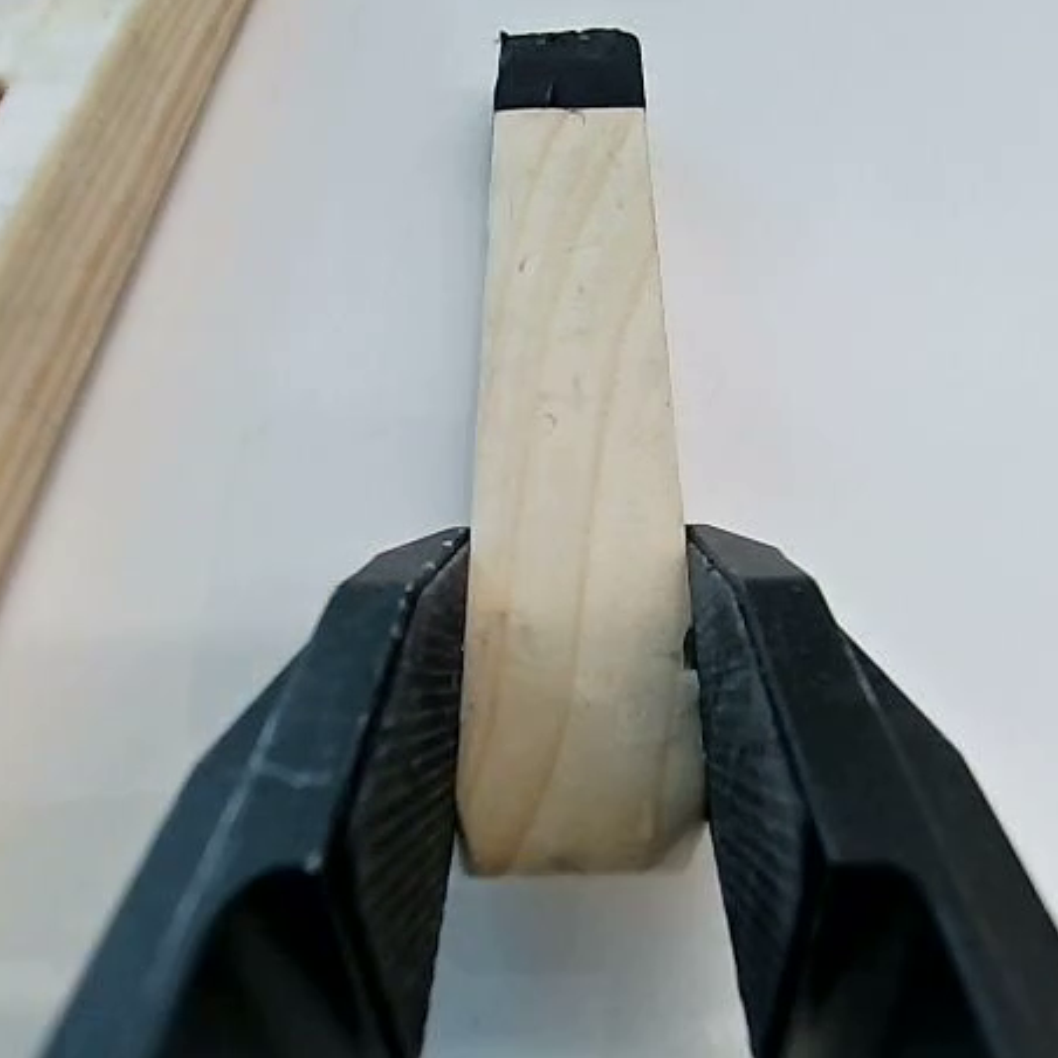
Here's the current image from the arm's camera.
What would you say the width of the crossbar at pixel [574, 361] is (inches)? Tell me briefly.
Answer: Just about 1.1 in.
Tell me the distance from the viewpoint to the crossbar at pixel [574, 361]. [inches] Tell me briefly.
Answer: Approximately 4.2 in.
